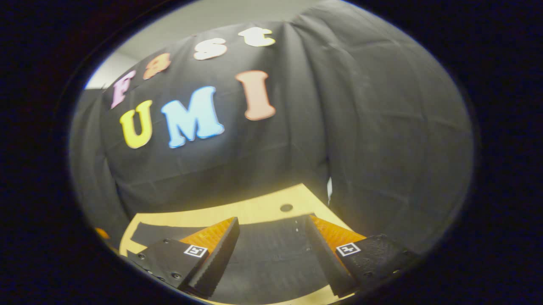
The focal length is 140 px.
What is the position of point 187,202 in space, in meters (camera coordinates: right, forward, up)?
(-0.516, 0.669, -0.324)

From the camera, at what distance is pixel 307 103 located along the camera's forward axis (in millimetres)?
682

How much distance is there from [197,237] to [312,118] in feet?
2.496

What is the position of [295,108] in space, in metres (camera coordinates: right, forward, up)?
(0.129, 0.700, 0.298)

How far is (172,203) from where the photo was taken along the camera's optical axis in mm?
631

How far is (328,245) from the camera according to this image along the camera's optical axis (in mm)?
76

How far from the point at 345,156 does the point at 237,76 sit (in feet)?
2.416

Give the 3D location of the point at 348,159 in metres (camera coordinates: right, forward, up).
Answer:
(0.384, 0.617, -0.018)

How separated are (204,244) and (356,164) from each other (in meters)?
0.676

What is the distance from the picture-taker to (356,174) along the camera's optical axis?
1.902 feet

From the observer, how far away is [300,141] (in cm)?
77.4

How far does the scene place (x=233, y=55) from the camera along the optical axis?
54.1cm

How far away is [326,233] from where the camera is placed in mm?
97

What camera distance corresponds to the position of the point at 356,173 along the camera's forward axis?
1.911 ft

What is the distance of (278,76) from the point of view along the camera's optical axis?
2.086 feet
